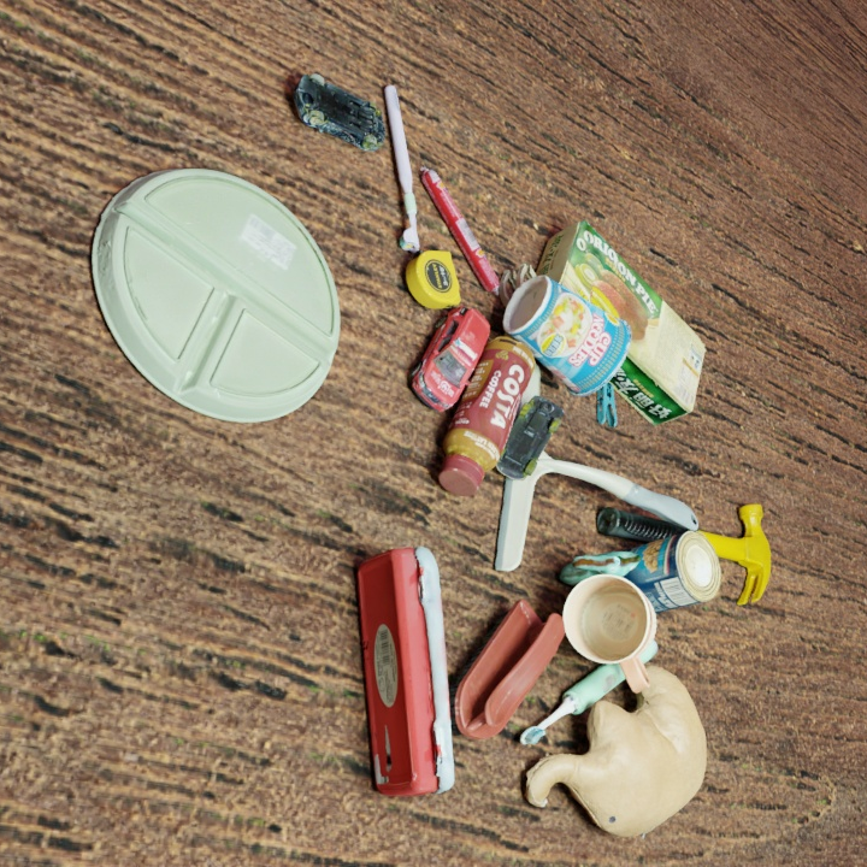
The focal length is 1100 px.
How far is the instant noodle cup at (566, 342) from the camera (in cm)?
115.4
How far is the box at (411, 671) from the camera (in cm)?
92.1
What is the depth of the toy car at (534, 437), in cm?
111.7
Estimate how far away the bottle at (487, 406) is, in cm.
108.7
